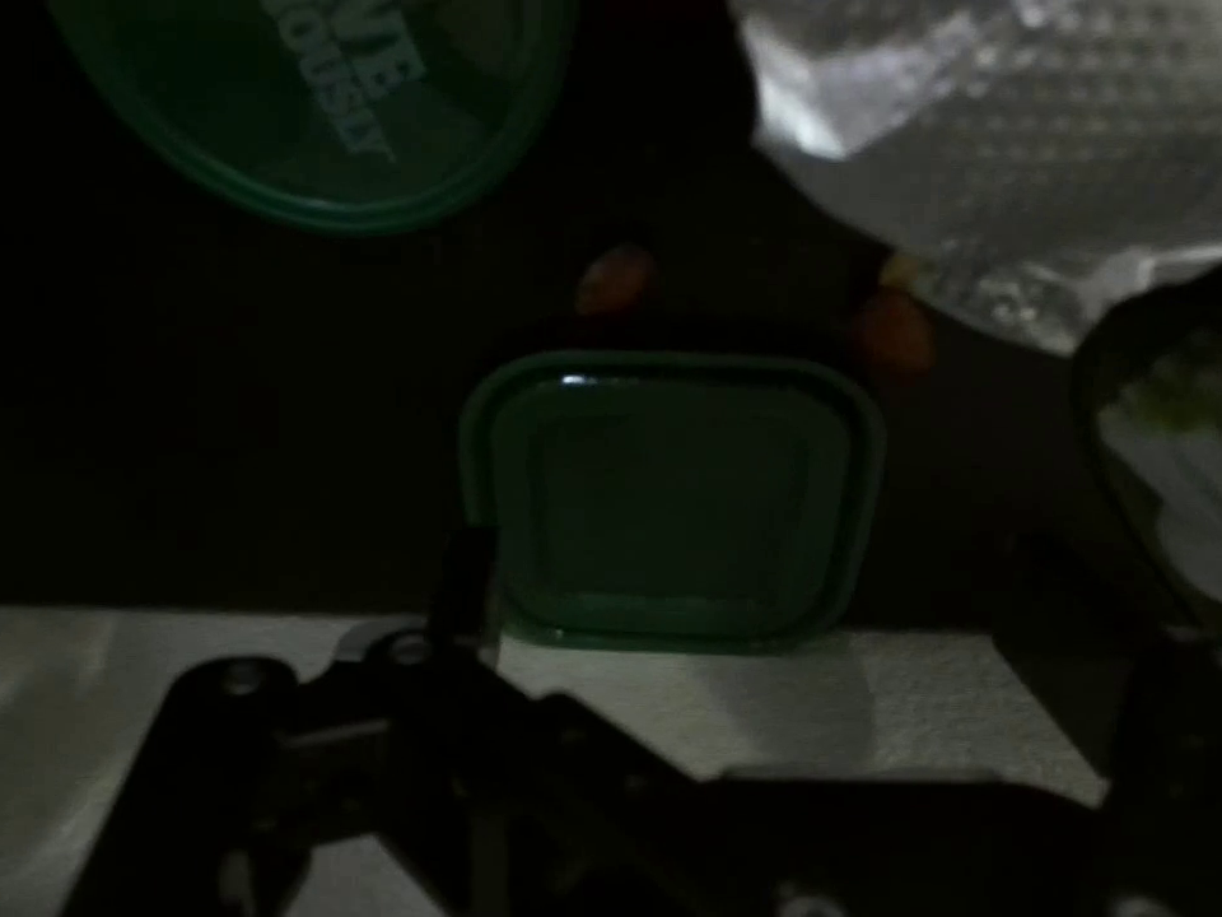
Would you mind estimating how wide the green lunch box lid at (x=674, y=469) is? A rough figure will do. Tell me briefly. About 92 millimeters across.
Depth estimate for the green lunch box lid at (x=674, y=469), please. A rough figure will do. Tell me briefly. Roughly 207 millimeters from the viewpoint.
